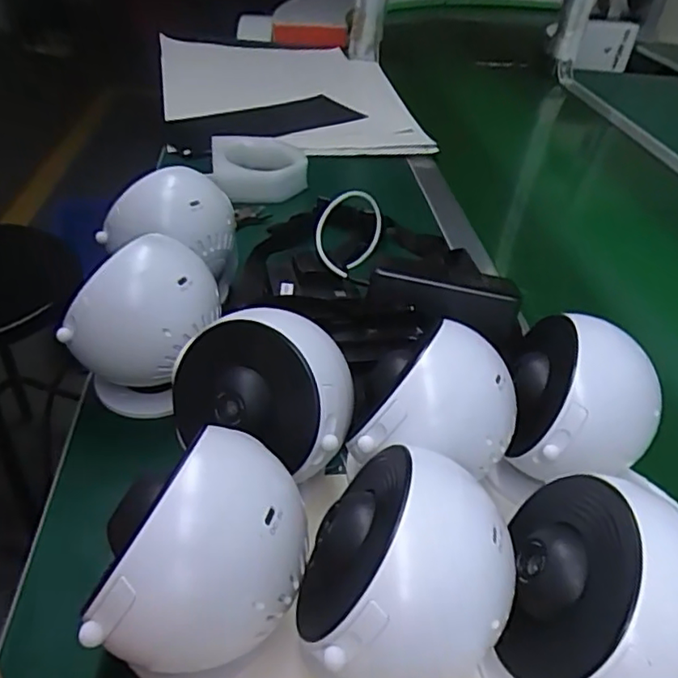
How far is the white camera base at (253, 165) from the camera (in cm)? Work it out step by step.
Endpoints: (212, 169), (307, 169)
True size ≈ 12.1 cm
Size in the image = 307 - 212 = 95 px
Focal length ≈ 590 px
Depth = focal length * true size / size in the image = 590 * 12.1 / 95 = 75.1 cm
